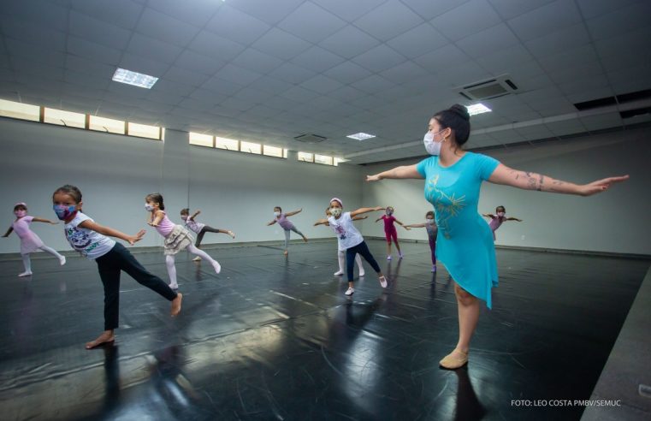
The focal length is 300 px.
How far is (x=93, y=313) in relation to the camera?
3508 mm

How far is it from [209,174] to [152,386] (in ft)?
33.0

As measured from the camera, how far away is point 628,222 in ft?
30.4

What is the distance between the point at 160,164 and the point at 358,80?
7475 millimetres

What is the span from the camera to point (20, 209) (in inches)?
224

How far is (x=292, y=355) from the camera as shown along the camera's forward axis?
249 cm

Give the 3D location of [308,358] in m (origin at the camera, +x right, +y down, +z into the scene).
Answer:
(-0.14, 1.21, 2.44)

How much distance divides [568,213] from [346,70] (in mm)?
9771

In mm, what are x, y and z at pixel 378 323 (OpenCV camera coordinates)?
(582, 1244, 3256)

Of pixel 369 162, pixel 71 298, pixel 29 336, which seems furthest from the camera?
pixel 369 162

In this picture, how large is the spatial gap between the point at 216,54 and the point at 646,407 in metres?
6.19

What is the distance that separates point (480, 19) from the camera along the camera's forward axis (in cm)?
400

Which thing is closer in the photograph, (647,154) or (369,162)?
(647,154)

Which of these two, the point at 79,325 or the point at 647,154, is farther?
the point at 647,154

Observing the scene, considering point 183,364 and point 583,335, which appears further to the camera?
point 583,335

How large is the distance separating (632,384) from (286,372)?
2.37 meters

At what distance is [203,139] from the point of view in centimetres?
1116

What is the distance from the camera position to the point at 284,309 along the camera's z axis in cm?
373

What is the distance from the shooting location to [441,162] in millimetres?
2107

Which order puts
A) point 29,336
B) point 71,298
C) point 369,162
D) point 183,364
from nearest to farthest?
point 183,364, point 29,336, point 71,298, point 369,162

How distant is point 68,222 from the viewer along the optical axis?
2477 mm

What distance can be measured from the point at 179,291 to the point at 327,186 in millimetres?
11139

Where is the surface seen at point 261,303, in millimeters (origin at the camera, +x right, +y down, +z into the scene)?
(-859, 1243, 3973)
